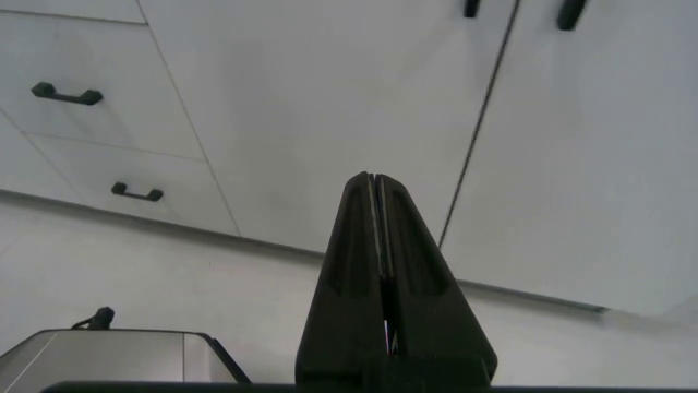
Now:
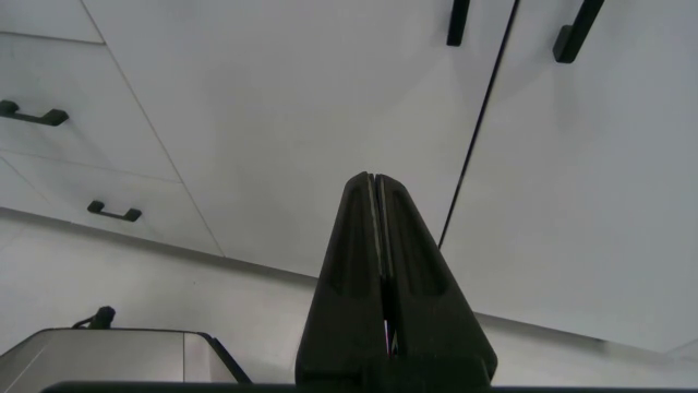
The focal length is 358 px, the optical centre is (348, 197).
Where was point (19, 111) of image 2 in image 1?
[56, 92]
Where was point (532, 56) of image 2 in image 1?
[538, 28]
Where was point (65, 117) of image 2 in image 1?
[100, 97]
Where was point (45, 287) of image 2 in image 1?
[65, 270]
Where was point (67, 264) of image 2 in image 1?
[85, 248]
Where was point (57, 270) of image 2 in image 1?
[75, 253]
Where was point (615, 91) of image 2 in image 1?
[611, 59]
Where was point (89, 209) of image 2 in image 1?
[113, 190]
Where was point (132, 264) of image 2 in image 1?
[149, 247]
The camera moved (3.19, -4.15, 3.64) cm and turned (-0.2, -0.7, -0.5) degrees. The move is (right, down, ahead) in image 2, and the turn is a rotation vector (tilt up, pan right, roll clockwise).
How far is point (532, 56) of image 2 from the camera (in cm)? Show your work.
Same point in image 1: (538, 28)
Lens distortion: small
With the camera's turn undone = (538, 28) rotated by (0.2, 0.7, 0.5) degrees = (545, 27)
Parallax in y = 27 - 56 = -29 px
Pixels from centre = 27 - 197 = -170 px
Depth = (focal length * move down - pixels from centre * move ahead) / parallax = (358 * (-4.15) - (-170) * 3.64) / (-29) = (-1485.7 - (-618.8)) / (-29) = -866.9 / (-29) = 29.9 cm
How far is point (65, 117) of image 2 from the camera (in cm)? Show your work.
Same point in image 1: (100, 97)
Lens distortion: small
With the camera's turn undone = (100, 97) rotated by (0.2, 0.7, 0.5) degrees = (107, 94)
Parallax in x = 107 - 65 = 42 px
Pixels from centre = 107 - 348 = -241 px
Depth = (focal length * move right - pixels from centre * move ahead) / parallax = (358 * 3.19 - (-241) * 3.64) / 42 = (1142.02 - (-877.24)) / 42 = 2019.26 / 42 = 48.1 cm
